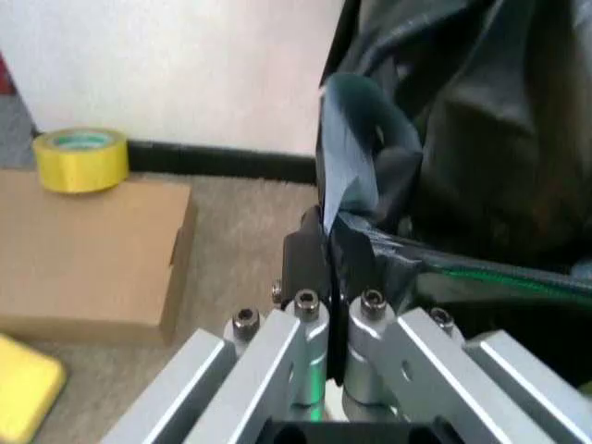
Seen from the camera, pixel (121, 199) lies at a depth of 0.45 metres.
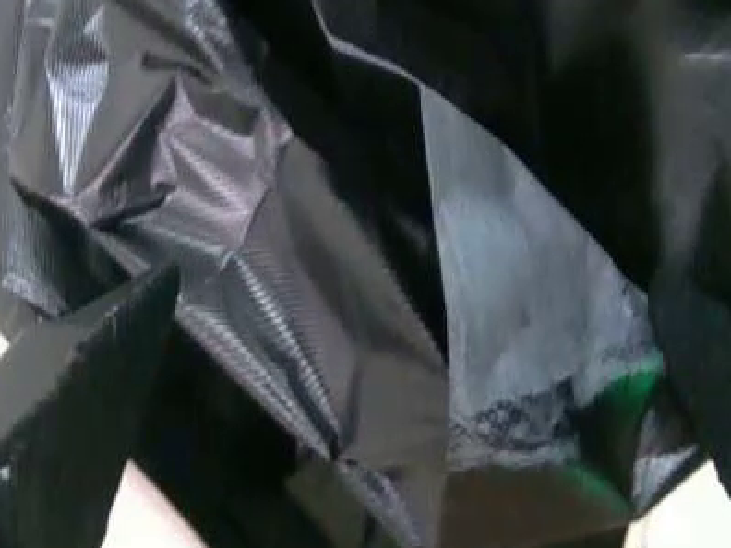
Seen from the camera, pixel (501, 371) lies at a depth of 0.11 metres.
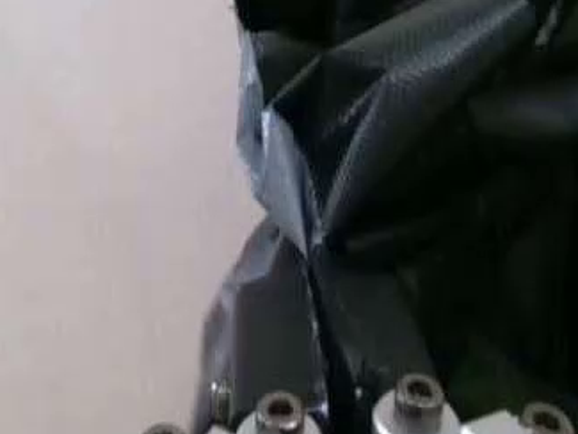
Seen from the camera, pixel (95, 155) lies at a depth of 0.45 metres.
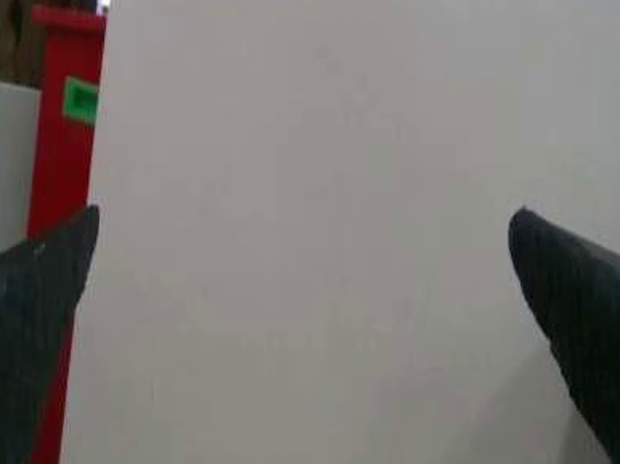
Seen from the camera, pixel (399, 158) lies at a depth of 0.47 metres.
